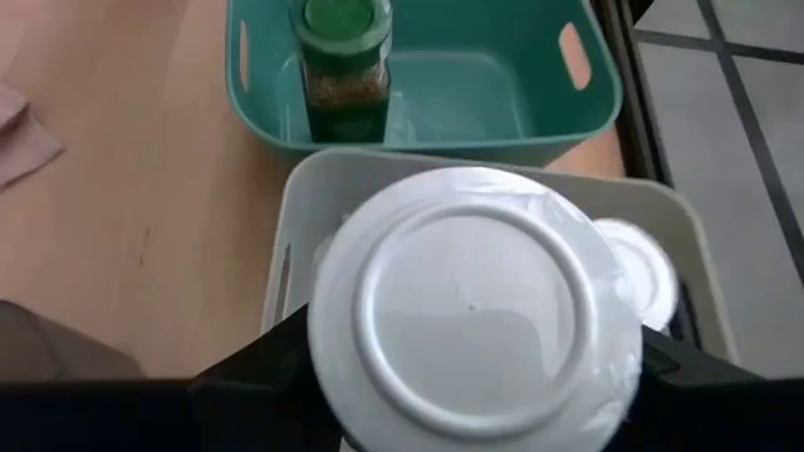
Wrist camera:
### Gripper fingertips — closer to the small jar at (342, 26) or the teal bin at (490, 102)?
The small jar.

